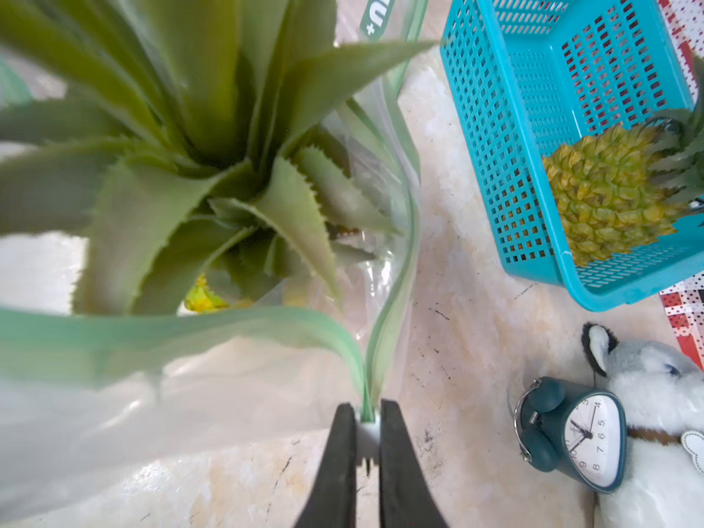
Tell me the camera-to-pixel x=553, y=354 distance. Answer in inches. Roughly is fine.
13 in from the camera.
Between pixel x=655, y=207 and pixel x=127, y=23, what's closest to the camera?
Pixel x=127, y=23 is the nearer one.
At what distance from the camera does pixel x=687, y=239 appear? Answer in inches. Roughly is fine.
Approximately 13 in.
